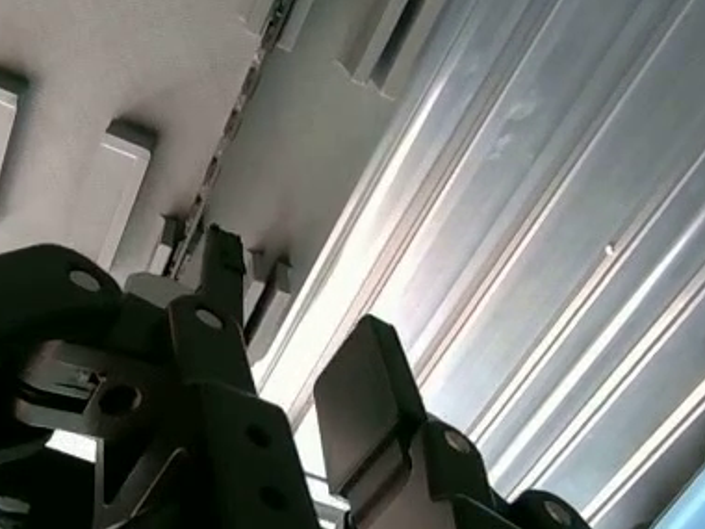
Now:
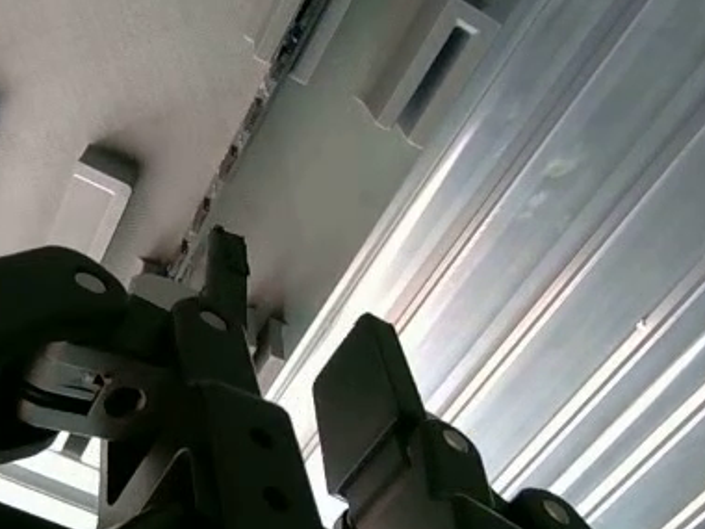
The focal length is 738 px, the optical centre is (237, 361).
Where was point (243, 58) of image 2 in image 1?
[238, 34]
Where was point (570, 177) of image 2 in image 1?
[531, 119]
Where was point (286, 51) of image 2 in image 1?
[272, 24]
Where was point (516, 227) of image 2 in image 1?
[487, 167]
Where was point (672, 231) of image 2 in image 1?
[626, 162]
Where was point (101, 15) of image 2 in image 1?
[116, 7]
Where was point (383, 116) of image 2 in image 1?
[357, 73]
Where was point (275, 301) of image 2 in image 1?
[281, 245]
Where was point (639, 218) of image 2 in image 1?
[595, 152]
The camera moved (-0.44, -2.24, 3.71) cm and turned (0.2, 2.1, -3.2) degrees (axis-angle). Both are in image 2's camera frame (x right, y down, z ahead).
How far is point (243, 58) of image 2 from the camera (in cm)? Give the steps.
In image 1: (238, 34)
Lens distortion: small
Without the rotation = (238, 34) rotated by (-0.2, -2.1, 3.2) degrees = (229, 37)
Disparity in y = 37 - 58 = -21 px
Pixels from centre = 37 - 361 = -324 px
Depth = (focal length * move down - pixels from centre * move ahead) / disparity = (738 * (-2.24) - (-324) * 3.71) / (-21) = (-1653.12 - (-1202.04)) / (-21) = -451.08 / (-21) = 21.5 cm
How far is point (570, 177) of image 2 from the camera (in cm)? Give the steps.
In image 1: (531, 119)
Lens distortion: small
Without the rotation = (531, 119) rotated by (-0.2, -2.1, 3.2) degrees = (513, 141)
Disparity in x = 513 - 570 = -57 px
Pixels from centre = 513 - 237 = 276 px
Depth = (focal length * move right - pixels from centre * move ahead) / disparity = (738 * (-0.44) - 276 * 3.71) / (-57) = (-324.72 - 1023.96) / (-57) = -1348.68 / (-57) = 23.7 cm
